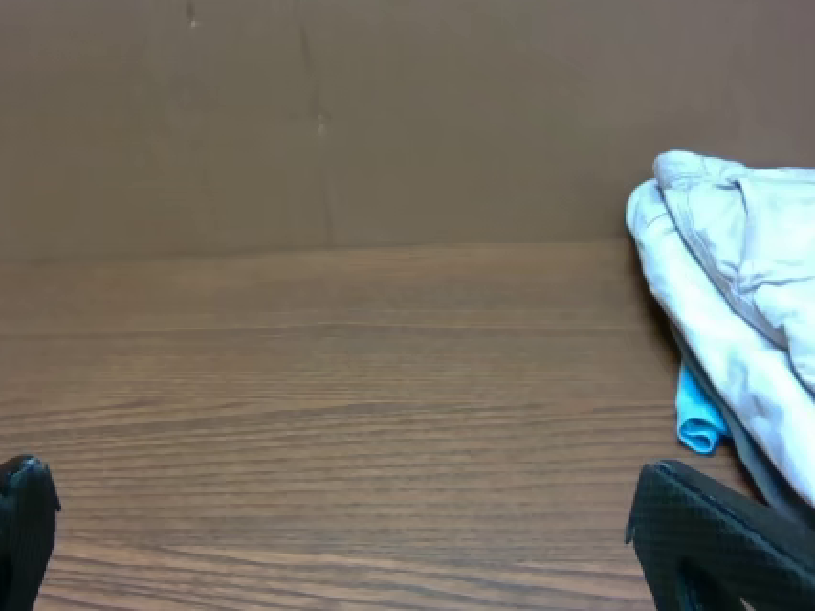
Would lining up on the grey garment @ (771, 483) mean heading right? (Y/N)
Y.

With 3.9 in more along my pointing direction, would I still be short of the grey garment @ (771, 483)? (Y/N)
Y.

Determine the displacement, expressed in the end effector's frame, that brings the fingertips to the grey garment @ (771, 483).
Right by 7.9 in / down by 5.6 in / forward by 5.9 in.

